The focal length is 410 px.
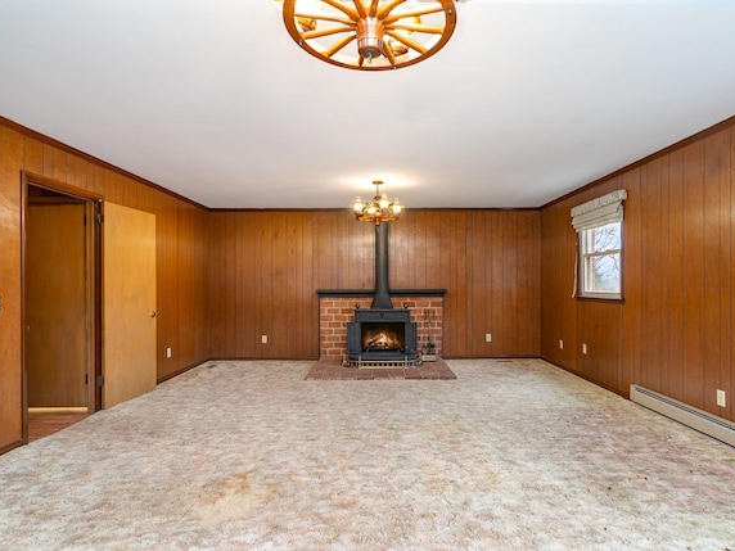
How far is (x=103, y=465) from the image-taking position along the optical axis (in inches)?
109

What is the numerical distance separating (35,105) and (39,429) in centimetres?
258

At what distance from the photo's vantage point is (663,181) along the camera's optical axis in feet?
11.9

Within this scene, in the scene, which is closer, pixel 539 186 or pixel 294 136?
pixel 294 136

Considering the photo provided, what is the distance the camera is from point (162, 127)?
309 centimetres

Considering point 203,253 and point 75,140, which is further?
point 203,253

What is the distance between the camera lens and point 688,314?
3319mm

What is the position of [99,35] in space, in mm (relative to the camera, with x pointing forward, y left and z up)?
(1921, 1230, 1106)

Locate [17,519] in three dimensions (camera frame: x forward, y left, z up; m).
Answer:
(2.14, 1.78, -1.25)

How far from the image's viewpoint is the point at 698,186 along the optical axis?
3233 mm

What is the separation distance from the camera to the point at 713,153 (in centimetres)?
307

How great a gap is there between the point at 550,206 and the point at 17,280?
621cm

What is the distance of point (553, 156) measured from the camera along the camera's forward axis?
3.74 metres

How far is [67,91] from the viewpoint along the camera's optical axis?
2.50 metres

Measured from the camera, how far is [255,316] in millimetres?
6469

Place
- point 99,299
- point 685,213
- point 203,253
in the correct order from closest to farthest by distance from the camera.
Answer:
point 685,213 → point 99,299 → point 203,253

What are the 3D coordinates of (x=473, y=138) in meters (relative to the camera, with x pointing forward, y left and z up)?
(3.26, -0.85, 1.10)

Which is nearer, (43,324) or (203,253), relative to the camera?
(43,324)

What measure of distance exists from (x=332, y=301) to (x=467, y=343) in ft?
7.27

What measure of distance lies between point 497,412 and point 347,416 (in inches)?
54.5

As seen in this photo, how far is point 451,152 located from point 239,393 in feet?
11.0

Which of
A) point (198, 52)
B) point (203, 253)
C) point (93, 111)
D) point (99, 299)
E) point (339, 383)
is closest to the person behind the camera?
point (198, 52)

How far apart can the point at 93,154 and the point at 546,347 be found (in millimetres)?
6153
